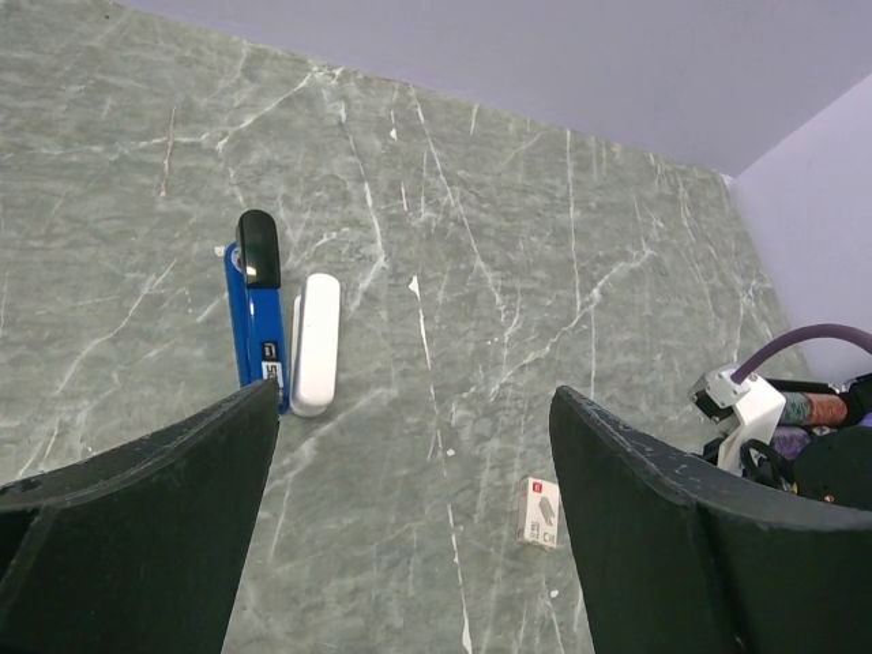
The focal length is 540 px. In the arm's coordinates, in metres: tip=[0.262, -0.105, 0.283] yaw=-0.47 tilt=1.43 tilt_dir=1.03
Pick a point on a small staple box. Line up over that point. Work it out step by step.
Small staple box: at (540, 512)
Where the gripper would land: (254, 537)
Gap right in the picture ~ 0.223 m
Gap up in the picture ~ 0.036 m
Picture right, in the arm's axes = (cos(yaw), sin(yaw)) = (cos(-0.47), sin(-0.47)) = (0.892, -0.453)
Picture up, in the arm's axes = (-sin(yaw), cos(yaw)) = (0.453, 0.892)
Move = gap right * picture right + gap up * picture up = 0.223 * (0.892, -0.453) + 0.036 * (0.453, 0.892) = (0.215, -0.069) m
Target = tip + move = (0.262, -0.105) + (0.215, -0.069) = (0.477, -0.174) m
Length of the move = sqrt(0.215**2 + (-0.069)**2) = 0.226 m
Lined up already (within 0.02 m)? 0.226 >= 0.02, so no
